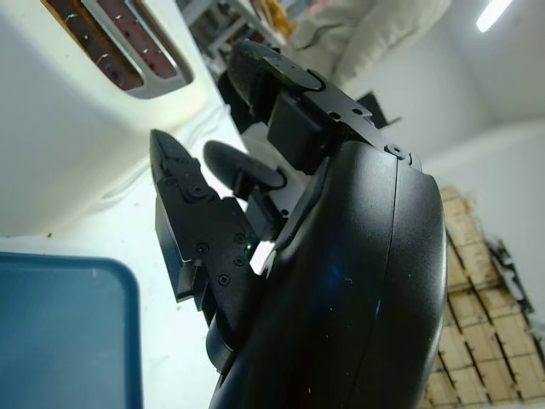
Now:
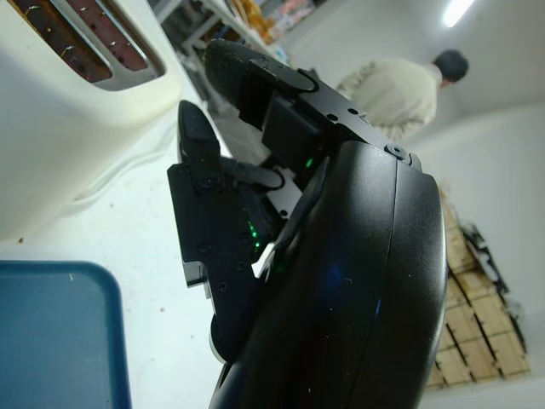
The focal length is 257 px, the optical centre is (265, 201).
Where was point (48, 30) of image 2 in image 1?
[85, 37]
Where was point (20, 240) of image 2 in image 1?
[49, 235]
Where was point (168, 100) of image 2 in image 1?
[194, 107]
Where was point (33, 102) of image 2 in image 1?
[70, 109]
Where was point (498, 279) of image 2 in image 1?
[523, 297]
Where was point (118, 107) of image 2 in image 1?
[148, 115]
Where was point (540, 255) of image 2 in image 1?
out of view
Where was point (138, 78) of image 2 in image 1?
[167, 86]
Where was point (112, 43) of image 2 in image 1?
[145, 51]
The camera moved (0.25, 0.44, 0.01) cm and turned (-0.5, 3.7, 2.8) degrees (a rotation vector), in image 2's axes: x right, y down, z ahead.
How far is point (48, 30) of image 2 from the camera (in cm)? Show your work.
Match in image 1: (85, 37)
Lens distortion: too large to triangulate
Depth by eye ≈ 14.4 cm
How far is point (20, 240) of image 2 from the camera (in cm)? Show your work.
Match in image 1: (49, 235)
Lens distortion: small
With the camera's turn undone = (49, 235) rotated by (0.5, -3.7, -2.8) degrees = (21, 246)
Shift in y = 246 - 240 = 6 px, too small to triangulate
Depth by eye ≈ 20.4 cm
